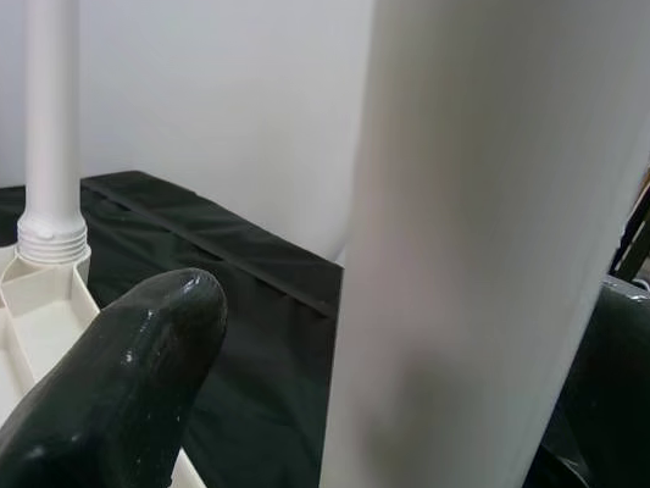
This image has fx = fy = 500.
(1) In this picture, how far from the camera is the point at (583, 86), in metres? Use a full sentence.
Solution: The estimated depth of the point at (583, 86) from the camera is 0.051 metres.
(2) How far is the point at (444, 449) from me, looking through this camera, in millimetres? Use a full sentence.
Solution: The distance between the lens and the point at (444, 449) is 69 millimetres.
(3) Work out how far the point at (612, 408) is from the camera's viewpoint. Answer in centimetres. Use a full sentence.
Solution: The z-distance from the camera to the point at (612, 408) is 7.2 centimetres.
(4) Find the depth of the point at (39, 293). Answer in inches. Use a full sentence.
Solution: Measured from the camera, the point at (39, 293) is 13.7 inches away.
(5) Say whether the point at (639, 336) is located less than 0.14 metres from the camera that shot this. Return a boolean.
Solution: True
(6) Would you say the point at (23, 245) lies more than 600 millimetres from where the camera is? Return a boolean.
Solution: False
